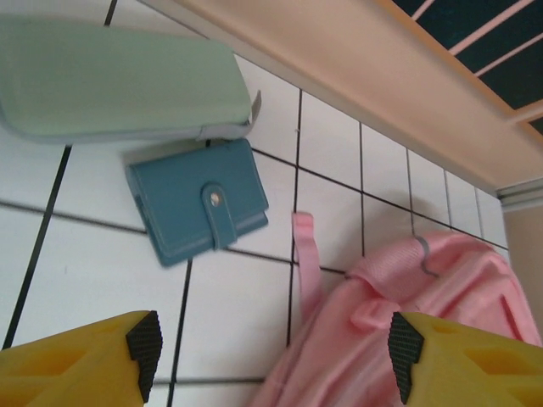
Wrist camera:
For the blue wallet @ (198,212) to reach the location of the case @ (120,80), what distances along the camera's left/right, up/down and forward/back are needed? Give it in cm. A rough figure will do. 4 left / 9 up / 4 back
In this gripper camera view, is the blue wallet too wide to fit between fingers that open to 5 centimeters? yes
